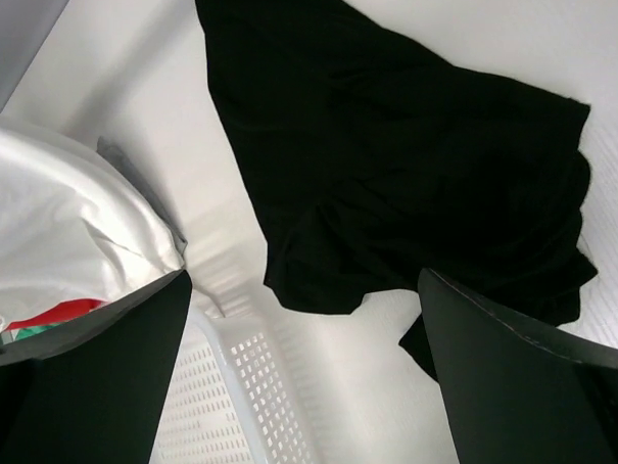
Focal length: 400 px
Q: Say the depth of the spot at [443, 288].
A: About 0.13 meters
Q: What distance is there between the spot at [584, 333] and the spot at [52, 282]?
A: About 0.49 meters
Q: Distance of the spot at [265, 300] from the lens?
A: About 0.42 meters
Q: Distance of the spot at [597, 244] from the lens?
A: About 0.27 meters
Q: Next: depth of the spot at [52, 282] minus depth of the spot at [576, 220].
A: About 0.16 meters
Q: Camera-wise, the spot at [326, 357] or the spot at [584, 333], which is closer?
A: The spot at [584, 333]
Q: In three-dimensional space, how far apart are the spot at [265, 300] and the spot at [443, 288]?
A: About 0.31 meters
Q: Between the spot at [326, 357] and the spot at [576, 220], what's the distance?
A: About 0.24 meters
